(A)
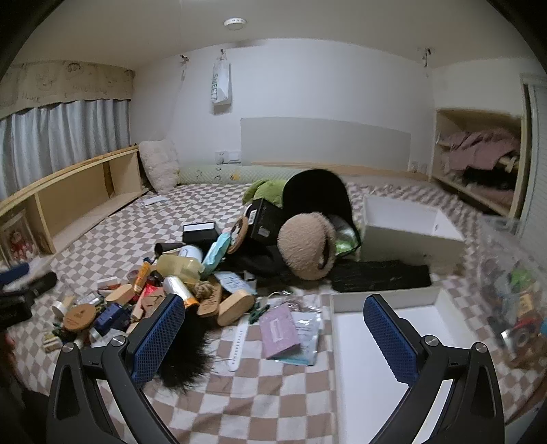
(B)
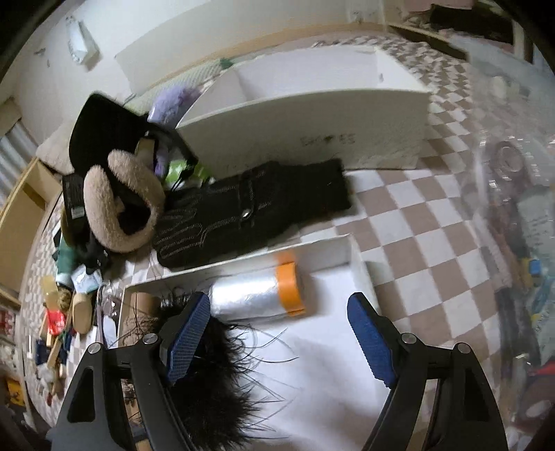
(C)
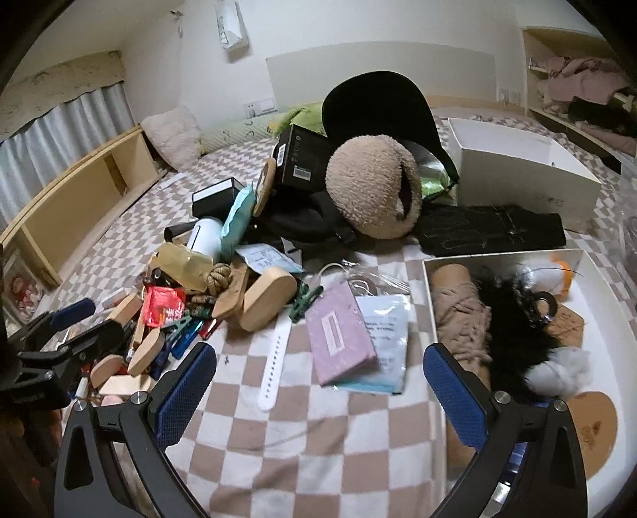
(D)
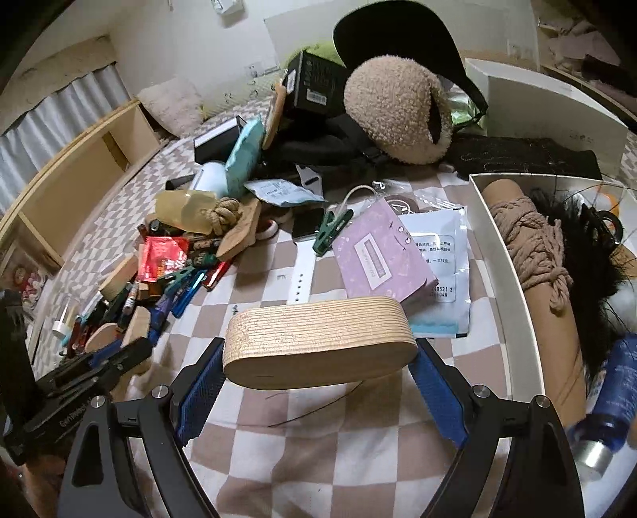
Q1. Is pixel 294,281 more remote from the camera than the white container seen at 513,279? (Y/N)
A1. Y

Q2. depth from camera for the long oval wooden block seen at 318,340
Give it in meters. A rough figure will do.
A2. 0.09

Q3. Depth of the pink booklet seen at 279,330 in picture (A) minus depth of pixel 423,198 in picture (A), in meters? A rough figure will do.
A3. -0.63

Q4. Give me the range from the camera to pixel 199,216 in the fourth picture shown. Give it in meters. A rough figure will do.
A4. 0.24

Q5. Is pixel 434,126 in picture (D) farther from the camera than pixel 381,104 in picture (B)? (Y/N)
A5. Y

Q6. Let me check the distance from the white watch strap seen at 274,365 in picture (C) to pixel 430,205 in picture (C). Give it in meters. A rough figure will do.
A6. 0.34

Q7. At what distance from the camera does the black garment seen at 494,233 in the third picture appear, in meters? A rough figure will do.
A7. 0.29

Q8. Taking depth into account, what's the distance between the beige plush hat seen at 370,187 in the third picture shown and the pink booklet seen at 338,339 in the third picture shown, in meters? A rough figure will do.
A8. 0.19

